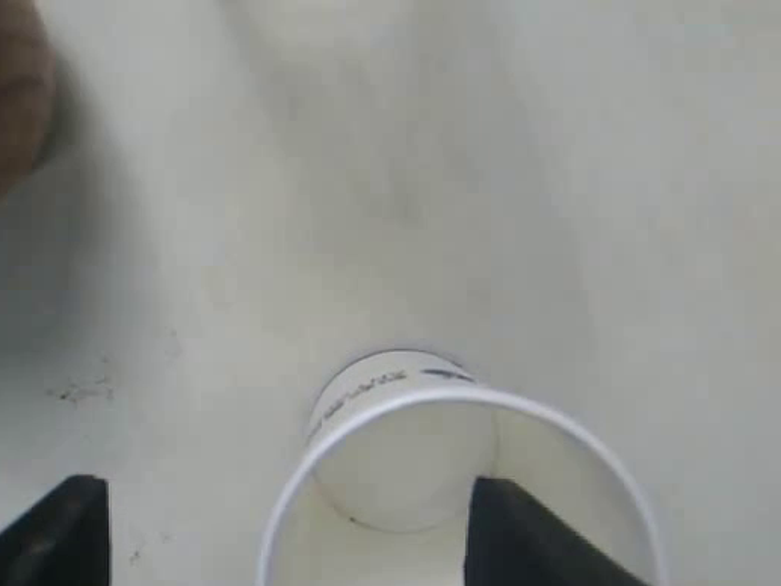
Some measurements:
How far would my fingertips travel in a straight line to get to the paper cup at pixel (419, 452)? 9.4 cm, roughly.
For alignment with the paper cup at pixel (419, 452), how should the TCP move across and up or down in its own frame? It's 3.6 cm to the right and 3.3 cm down.
